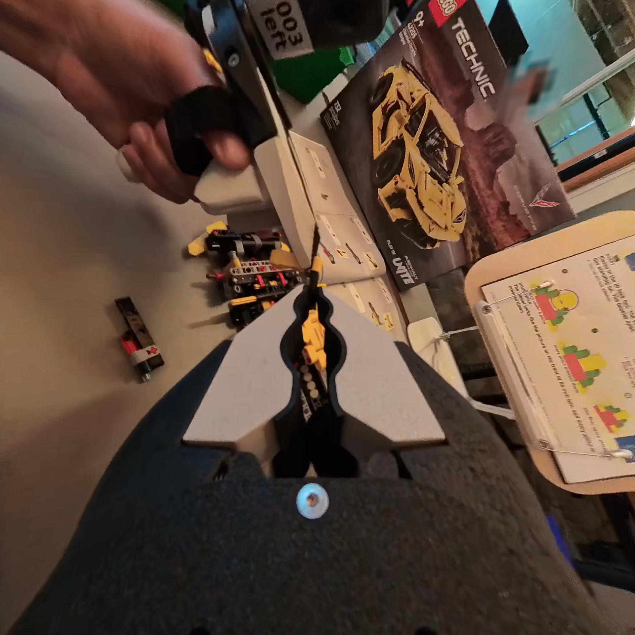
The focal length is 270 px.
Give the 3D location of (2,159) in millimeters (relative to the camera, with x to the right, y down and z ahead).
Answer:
(-204, -102, 173)

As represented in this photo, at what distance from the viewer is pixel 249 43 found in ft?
0.46

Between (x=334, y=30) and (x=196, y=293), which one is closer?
(x=334, y=30)

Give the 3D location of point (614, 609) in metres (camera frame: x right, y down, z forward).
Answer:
(2.987, 2.930, 2.678)

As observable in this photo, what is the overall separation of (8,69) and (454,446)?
1.155 feet

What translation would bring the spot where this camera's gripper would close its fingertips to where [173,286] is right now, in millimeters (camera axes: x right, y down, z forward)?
(-120, -11, 71)

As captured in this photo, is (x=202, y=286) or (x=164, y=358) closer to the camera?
(x=164, y=358)

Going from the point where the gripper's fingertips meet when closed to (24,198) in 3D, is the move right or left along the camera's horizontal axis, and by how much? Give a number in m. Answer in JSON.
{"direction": "left", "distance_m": 0.191}

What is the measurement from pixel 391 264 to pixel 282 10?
1.309ft

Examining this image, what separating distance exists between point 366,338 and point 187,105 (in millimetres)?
141

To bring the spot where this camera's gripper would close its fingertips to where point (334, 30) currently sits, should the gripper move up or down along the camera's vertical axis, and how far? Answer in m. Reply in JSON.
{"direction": "up", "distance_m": 0.168}

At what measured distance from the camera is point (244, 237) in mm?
262

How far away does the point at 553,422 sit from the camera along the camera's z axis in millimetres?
360

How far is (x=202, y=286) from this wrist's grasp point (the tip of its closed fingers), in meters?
0.14

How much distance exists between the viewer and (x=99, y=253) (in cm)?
19.4

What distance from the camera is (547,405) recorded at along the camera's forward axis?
1.193ft

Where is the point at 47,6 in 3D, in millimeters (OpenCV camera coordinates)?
(-138, -160, 137)

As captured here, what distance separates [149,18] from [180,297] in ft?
0.54

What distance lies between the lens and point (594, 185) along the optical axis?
264.2 centimetres

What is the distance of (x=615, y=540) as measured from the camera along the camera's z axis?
2518 mm

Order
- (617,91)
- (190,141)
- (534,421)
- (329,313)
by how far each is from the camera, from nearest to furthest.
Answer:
1. (329,313)
2. (190,141)
3. (534,421)
4. (617,91)

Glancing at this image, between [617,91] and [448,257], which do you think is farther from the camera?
[617,91]

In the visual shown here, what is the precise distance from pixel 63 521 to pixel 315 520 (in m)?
0.18

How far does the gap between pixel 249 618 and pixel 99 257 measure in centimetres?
23.2

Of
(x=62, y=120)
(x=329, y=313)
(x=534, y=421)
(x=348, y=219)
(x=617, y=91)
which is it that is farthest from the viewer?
(x=617, y=91)

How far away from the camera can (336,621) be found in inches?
1.46

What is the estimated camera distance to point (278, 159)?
5.18 inches
